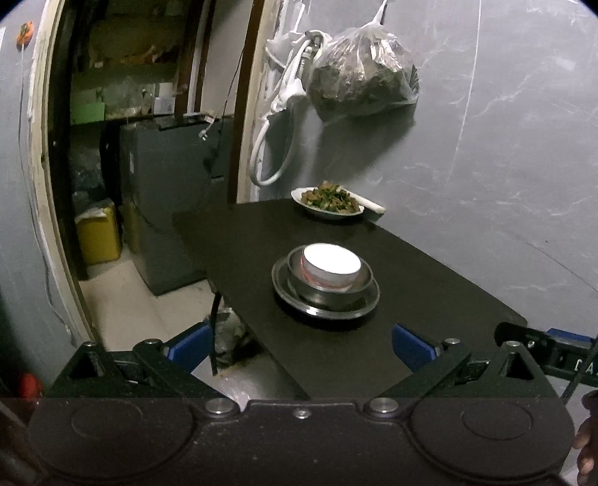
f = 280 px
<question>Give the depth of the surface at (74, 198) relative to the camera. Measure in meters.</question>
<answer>1.167 m</answer>
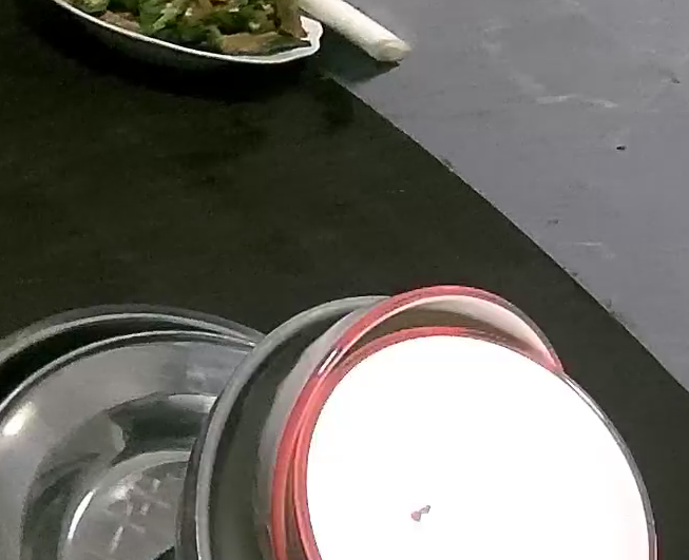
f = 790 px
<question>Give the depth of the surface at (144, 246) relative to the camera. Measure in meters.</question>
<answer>0.335 m</answer>
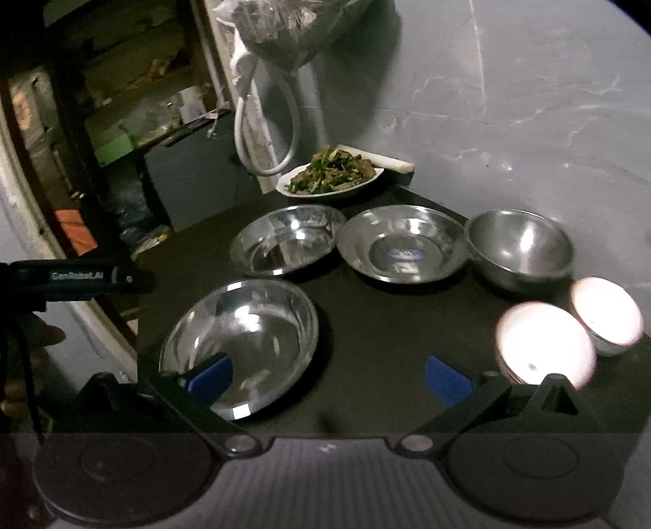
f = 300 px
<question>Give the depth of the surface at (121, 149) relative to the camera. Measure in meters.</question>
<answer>1.422 m</answer>
